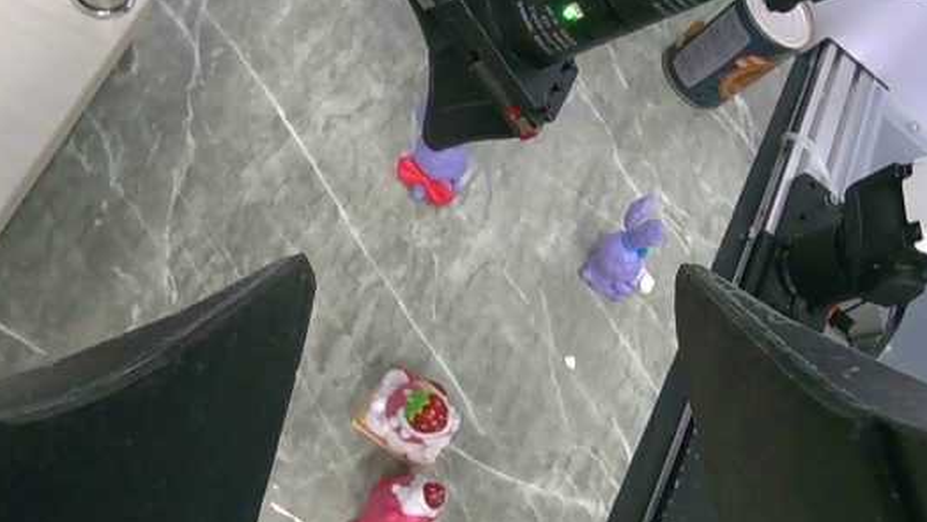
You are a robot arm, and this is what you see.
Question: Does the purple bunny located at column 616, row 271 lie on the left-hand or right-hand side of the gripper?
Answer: right

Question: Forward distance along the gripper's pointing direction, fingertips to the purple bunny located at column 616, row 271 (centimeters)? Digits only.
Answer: 18.3

